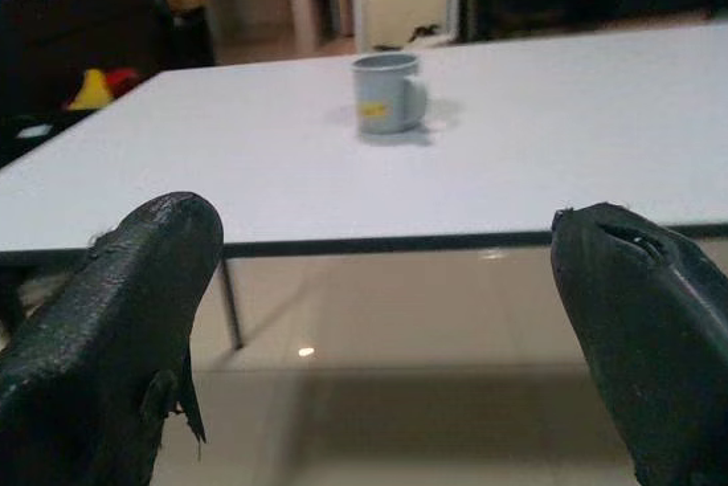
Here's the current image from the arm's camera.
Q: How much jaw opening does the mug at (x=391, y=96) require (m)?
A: 0.078 m.
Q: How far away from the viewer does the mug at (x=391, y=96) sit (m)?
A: 0.593 m.
